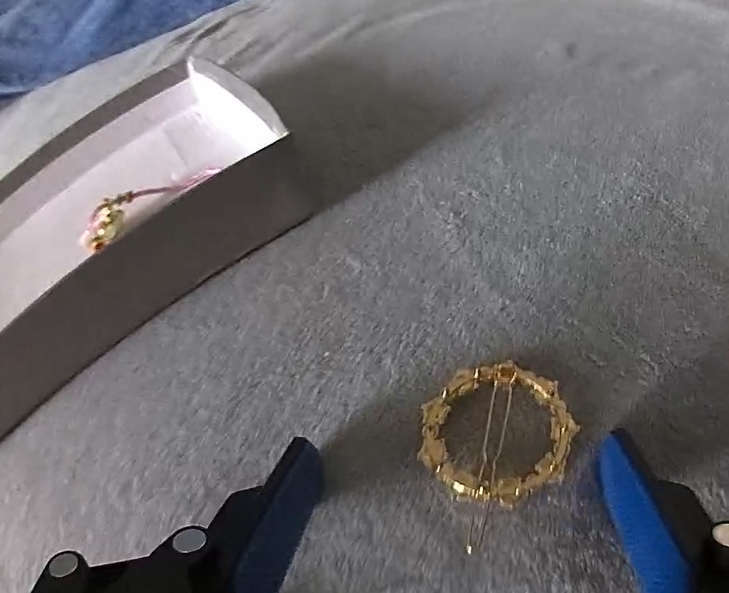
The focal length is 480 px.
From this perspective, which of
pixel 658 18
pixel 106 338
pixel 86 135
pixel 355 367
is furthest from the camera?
pixel 658 18

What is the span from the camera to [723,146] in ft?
0.57

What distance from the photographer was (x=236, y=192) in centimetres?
16.1

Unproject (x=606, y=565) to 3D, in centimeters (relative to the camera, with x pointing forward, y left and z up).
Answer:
(8.5, -5.2, -6.1)

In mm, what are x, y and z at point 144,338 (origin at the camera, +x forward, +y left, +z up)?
(166, 83, -14)

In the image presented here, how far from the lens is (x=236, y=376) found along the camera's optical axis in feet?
0.48

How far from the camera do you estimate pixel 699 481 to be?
89 millimetres

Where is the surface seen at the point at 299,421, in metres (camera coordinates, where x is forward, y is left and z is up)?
(0.130, 0.019, -0.034)

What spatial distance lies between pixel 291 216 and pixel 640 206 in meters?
0.13

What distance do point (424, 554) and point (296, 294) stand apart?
9.4 centimetres

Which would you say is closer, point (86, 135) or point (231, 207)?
point (231, 207)

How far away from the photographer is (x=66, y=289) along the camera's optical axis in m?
0.14

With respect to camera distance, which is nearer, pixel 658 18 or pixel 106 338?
pixel 106 338

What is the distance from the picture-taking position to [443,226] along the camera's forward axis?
0.17 meters

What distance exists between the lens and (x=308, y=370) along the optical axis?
14.0cm

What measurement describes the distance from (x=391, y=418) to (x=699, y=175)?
0.534 feet

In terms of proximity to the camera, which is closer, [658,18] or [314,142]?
[314,142]

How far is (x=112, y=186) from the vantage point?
0.835 feet

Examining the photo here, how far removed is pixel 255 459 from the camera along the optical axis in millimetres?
125

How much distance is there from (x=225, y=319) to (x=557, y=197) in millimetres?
129

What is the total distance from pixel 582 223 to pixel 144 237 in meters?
0.15

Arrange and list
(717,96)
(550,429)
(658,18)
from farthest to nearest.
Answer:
(658,18) > (717,96) > (550,429)

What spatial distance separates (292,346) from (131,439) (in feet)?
0.21
